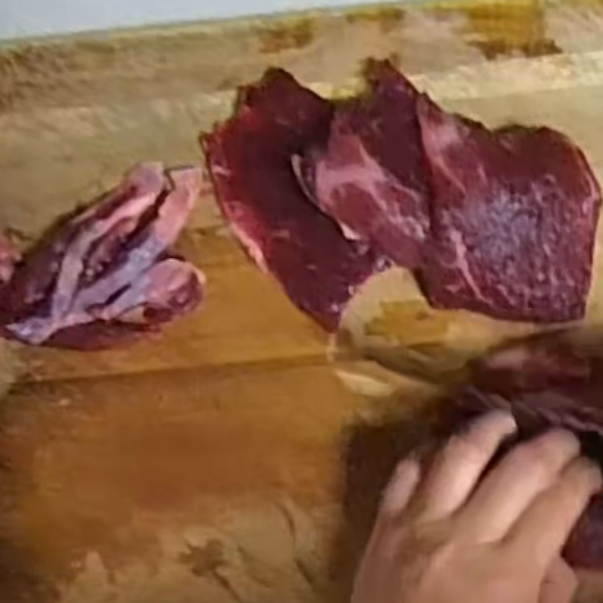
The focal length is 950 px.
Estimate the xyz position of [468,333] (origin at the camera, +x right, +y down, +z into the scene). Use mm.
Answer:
(69, 13, 390)

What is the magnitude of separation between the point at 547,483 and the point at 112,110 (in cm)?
23.9

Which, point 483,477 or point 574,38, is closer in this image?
point 483,477

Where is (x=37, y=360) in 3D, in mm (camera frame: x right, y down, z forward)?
(-105, 25, 399)

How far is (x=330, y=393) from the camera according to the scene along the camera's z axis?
1.278 feet

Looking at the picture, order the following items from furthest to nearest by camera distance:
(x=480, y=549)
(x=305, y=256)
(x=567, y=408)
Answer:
1. (x=305, y=256)
2. (x=567, y=408)
3. (x=480, y=549)

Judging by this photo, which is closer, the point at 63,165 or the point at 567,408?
the point at 567,408

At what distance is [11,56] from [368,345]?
0.640 feet

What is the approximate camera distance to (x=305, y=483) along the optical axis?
0.382 m

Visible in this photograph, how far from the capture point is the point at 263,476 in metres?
0.384

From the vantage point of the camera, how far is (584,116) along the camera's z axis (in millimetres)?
399

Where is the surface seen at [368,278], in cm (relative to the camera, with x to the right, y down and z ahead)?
(2.8, -1.0, 39.6)

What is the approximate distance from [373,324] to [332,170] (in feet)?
0.213

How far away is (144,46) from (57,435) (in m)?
0.168

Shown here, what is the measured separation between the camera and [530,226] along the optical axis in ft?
1.208

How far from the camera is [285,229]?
15.84 inches

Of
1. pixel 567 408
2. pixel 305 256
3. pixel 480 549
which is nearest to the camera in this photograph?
pixel 480 549

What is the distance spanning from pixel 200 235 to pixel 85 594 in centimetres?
15.2

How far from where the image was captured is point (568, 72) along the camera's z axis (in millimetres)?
409

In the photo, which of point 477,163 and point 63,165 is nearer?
point 477,163

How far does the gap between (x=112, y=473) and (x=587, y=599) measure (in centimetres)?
19.7

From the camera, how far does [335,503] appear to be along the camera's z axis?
38.0cm

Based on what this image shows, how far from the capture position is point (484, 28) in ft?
1.366
